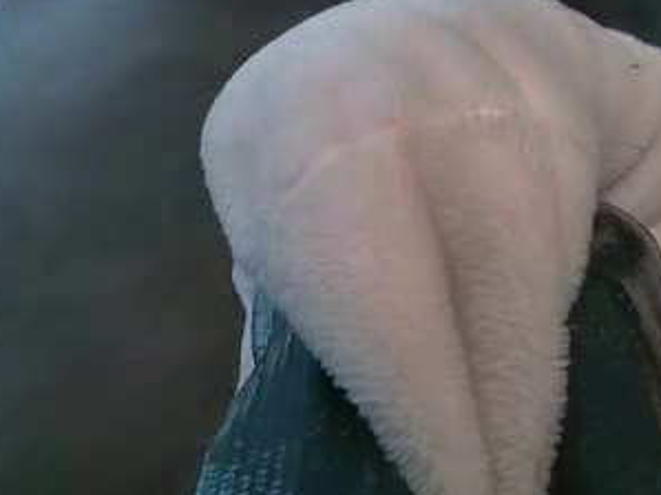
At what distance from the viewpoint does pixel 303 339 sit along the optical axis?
2.47 inches

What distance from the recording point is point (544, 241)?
2.50 inches

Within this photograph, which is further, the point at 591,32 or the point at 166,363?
the point at 166,363

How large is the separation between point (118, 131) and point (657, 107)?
317mm

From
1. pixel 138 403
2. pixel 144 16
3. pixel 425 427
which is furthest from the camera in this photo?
pixel 144 16

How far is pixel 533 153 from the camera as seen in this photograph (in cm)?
6.5

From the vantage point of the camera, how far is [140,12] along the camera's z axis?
18.81 inches

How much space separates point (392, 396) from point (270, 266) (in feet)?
0.04

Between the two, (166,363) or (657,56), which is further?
(166,363)

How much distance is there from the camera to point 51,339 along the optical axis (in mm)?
313

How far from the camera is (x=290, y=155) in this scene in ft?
0.21

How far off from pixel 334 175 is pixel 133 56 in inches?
15.83

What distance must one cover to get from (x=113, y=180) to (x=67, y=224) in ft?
0.09

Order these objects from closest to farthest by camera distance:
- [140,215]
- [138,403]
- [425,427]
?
[425,427], [138,403], [140,215]

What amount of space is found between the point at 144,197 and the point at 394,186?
0.31 m

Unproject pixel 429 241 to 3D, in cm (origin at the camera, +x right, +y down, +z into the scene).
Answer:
(0.7, 0.0, 6.2)

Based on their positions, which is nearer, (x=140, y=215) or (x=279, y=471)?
(x=279, y=471)

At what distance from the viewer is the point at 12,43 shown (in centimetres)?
48.0

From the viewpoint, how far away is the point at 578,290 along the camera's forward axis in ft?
0.22

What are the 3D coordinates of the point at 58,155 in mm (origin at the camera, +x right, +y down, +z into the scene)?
(-115, -40, 383)

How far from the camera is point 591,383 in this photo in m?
0.06

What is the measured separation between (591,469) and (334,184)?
2.5 cm

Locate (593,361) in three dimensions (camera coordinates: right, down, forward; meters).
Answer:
(0.018, 0.008, 0.061)
